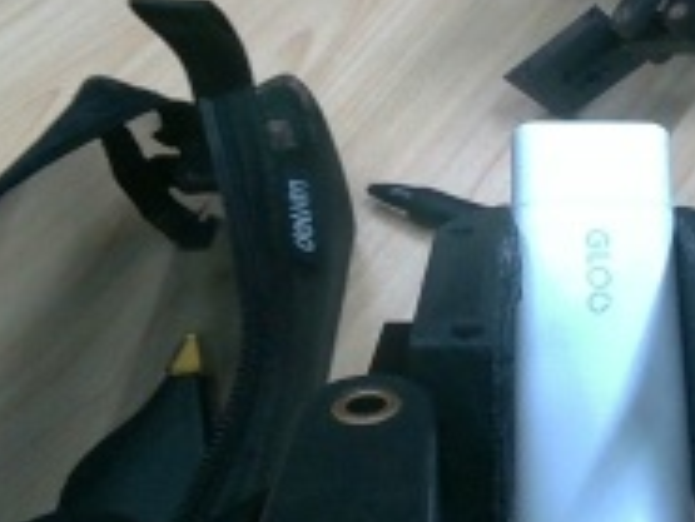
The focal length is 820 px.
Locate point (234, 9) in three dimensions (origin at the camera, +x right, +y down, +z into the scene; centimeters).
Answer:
(-4.2, -9.7, 32.8)

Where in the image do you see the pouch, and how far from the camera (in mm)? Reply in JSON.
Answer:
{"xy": [264, 234], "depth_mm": 165}

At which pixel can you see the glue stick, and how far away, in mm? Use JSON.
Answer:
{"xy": [591, 422], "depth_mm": 89}

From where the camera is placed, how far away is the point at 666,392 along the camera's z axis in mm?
89

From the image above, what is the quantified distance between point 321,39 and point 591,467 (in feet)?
0.812

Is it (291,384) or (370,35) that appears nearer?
(291,384)

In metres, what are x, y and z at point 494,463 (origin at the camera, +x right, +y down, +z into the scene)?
(0.015, 0.020, 0.080)

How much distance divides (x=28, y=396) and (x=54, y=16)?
0.168m

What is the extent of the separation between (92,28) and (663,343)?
297 mm

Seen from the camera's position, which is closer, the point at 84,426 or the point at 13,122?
the point at 84,426

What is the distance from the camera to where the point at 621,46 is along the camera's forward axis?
22.7 cm

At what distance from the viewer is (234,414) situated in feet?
0.433

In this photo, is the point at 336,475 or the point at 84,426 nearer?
the point at 336,475

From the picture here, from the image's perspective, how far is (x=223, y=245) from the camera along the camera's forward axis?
0.262m

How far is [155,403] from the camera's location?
226 mm

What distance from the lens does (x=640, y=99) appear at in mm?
262

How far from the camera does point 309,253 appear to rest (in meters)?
0.171

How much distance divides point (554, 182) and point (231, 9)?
0.826ft

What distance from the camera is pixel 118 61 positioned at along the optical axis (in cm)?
32.3
